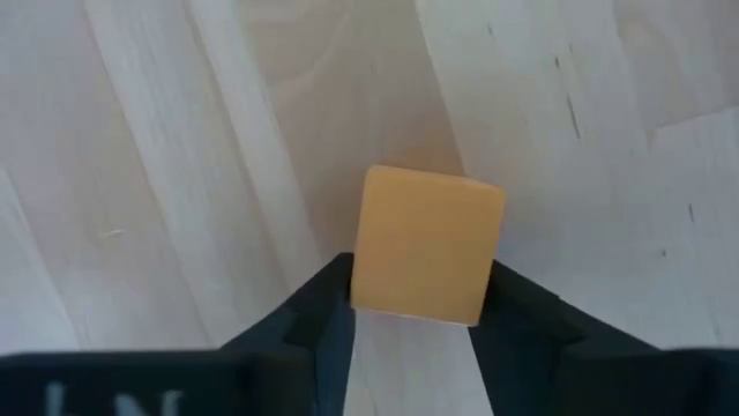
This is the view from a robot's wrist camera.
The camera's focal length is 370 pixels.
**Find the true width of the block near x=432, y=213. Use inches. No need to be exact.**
Around 1 inch, I'd say.

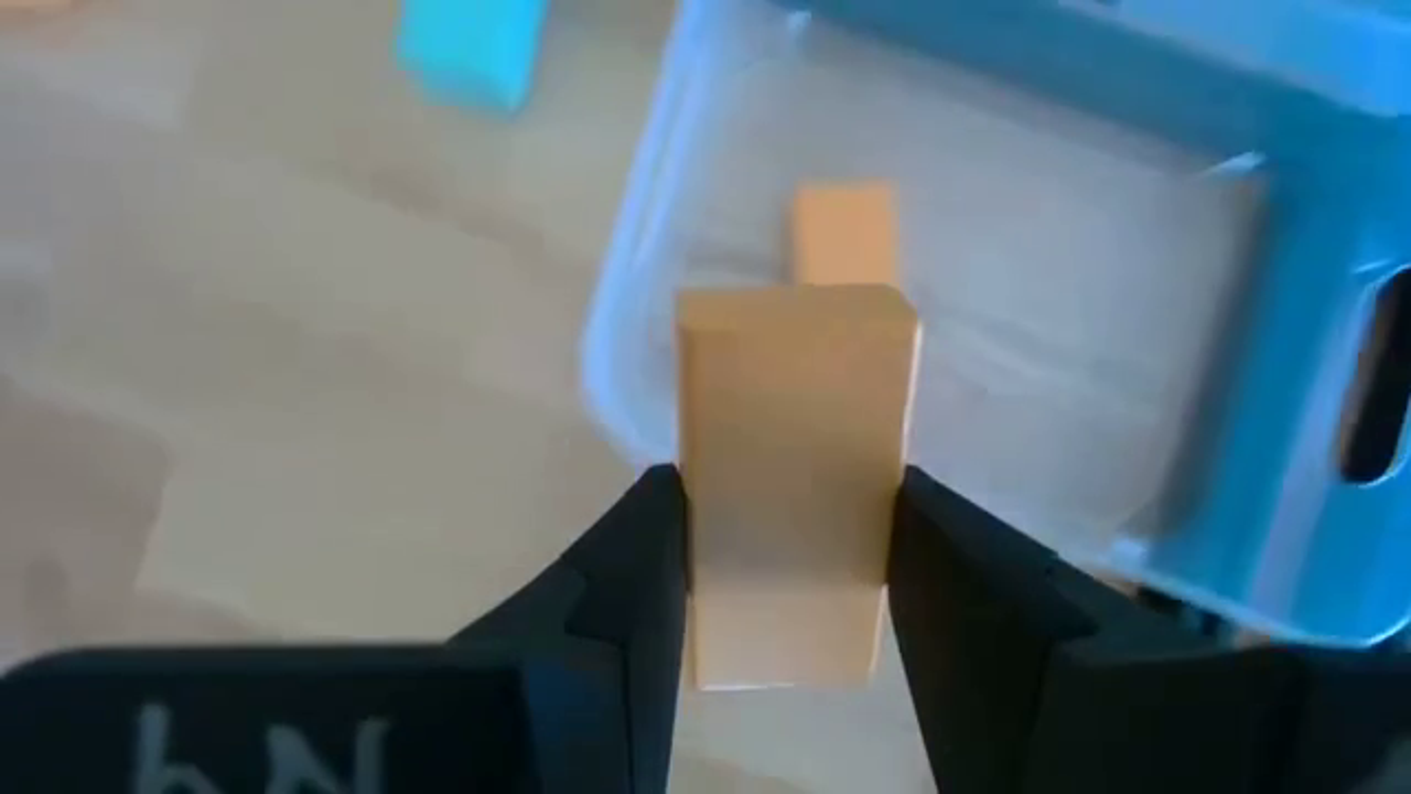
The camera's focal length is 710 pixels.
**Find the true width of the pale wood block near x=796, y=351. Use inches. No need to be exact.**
Around 1 inch, I'd say.

